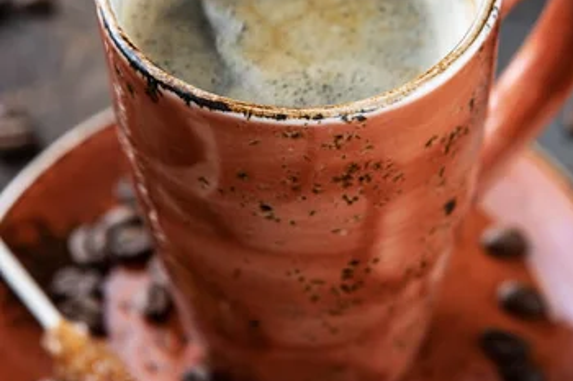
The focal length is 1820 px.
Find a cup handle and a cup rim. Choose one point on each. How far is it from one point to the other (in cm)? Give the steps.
Cup handle: at (554, 30), depth ≈ 40.8 cm
Cup rim: at (287, 112), depth ≈ 33.1 cm
Offset in the image plane ≈ 6.2 cm
Depth offset = 40.8 - 33.1 = 7.7 cm
Distance = √(offset in the image plane² + depth offset²) = √(6.2² + 7.7²) = 9.9 cm
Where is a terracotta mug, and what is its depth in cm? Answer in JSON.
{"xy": [347, 174], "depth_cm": 34.3}
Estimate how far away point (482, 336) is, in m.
0.43
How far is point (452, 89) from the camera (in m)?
0.34
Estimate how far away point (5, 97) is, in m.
0.53
